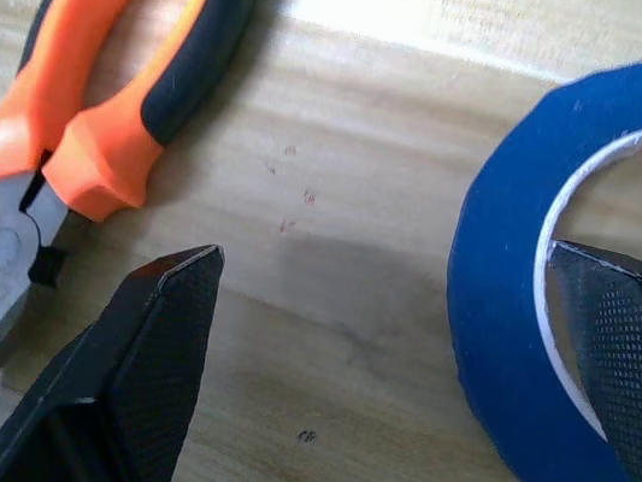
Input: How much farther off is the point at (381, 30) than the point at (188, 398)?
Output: 48 millimeters
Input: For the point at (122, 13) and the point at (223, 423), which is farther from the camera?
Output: The point at (122, 13)
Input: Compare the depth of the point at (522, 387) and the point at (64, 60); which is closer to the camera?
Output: The point at (522, 387)
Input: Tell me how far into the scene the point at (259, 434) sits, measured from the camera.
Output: 109 millimeters
